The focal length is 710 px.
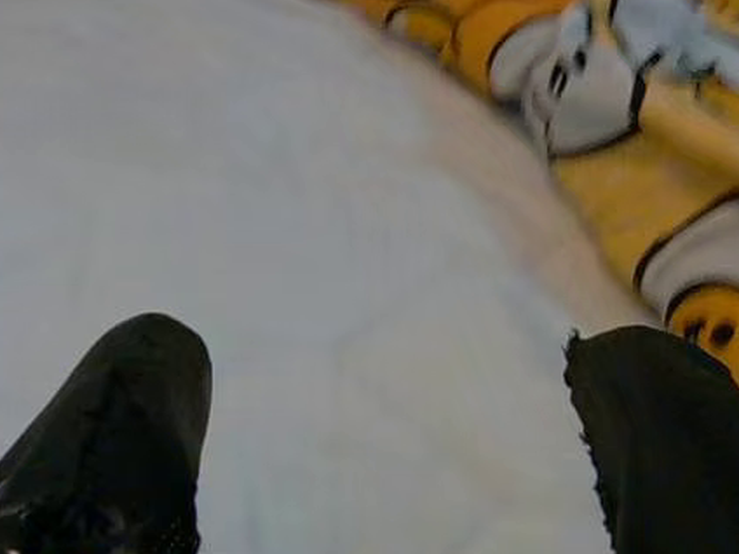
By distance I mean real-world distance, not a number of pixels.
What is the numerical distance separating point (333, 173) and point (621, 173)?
15.3 centimetres

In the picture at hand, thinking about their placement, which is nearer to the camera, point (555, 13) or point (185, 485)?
point (185, 485)

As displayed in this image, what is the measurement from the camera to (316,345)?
31.0cm

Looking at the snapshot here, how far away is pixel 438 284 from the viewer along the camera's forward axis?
0.341 meters

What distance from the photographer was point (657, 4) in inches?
16.94

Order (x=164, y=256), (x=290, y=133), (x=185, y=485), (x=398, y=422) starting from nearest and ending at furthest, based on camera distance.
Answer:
1. (x=185, y=485)
2. (x=398, y=422)
3. (x=164, y=256)
4. (x=290, y=133)

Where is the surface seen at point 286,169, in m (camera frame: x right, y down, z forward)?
(-0.048, -0.061, 0.403)

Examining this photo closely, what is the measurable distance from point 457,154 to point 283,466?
229 millimetres

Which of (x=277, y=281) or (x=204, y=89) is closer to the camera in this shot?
(x=277, y=281)

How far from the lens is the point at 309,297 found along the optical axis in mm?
330

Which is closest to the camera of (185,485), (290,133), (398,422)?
(185,485)

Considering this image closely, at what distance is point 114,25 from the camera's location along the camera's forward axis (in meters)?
0.531

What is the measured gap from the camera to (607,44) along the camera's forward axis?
362 millimetres

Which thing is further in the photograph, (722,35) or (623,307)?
(722,35)

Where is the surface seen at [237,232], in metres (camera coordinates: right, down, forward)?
(-0.068, -0.023, 0.360)

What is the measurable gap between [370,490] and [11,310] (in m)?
0.181

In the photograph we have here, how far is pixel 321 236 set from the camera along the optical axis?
1.190 ft

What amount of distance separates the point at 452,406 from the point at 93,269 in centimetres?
18.2

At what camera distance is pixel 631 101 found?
1.089 ft

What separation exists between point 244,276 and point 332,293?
4.3cm

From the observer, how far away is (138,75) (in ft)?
1.555

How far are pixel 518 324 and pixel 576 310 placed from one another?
3.0cm

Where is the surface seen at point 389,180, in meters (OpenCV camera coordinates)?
(0.011, -0.054, 0.402)
